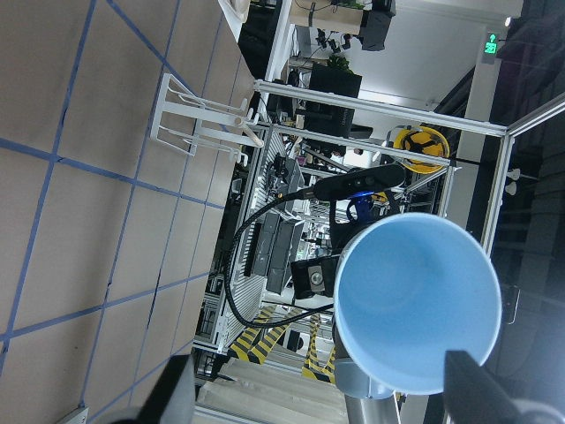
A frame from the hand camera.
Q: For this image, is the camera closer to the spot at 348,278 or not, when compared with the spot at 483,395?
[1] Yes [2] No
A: 2
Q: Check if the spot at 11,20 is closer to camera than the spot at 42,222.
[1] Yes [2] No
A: 1
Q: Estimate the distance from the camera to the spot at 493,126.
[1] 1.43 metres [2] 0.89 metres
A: 1
